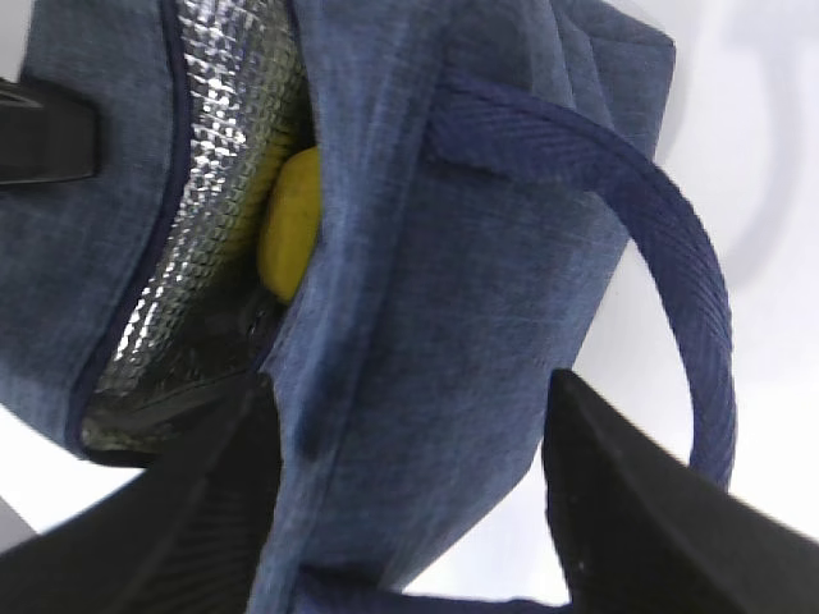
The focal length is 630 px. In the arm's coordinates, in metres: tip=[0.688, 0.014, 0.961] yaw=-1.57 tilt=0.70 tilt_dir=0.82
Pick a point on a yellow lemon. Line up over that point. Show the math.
Yellow lemon: pixel (292, 224)
Spot straight below the gripper: (436, 405)
Gap right in the image ≈ -0.092 m
Gap up in the image ≈ 0.052 m
Image right, in the arm's axes = (cos(yaw), sin(yaw)) = (cos(-1.57), sin(-1.57)) = (0.001, -1.000)
Image up, in the arm's axes = (-sin(yaw), cos(yaw)) = (1.000, 0.001)
Move = gap right · image right + gap up · image up = -0.092 · (0.001, -1.000) + 0.052 · (1.000, 0.001) = (0.052, 0.092) m
Target = tip + move = (0.688, 0.014) + (0.052, 0.092) = (0.740, 0.106) m
Length of the move = √(0.052² + 0.092²) = 0.106 m
Lined up before the move (within 0.02 m)? 0.106 ≥ 0.02, so no
